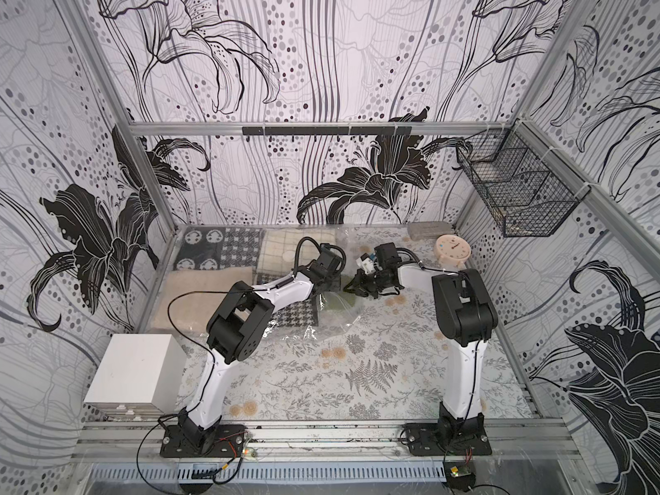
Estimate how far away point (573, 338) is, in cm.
74.4
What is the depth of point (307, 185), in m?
1.137
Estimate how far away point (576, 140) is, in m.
0.745
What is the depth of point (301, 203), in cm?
120.1
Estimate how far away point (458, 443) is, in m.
0.683
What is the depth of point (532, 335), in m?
0.886
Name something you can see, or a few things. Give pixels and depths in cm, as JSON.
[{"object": "pink round clock", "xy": [451, 246], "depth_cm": 112.8}, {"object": "black wire basket", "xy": [525, 182], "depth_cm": 90.9}, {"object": "black patterned folded cloth", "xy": [197, 247], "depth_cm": 111.4}]
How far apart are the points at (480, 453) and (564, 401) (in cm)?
26.9
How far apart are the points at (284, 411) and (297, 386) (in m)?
0.072
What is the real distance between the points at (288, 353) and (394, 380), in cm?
31.1
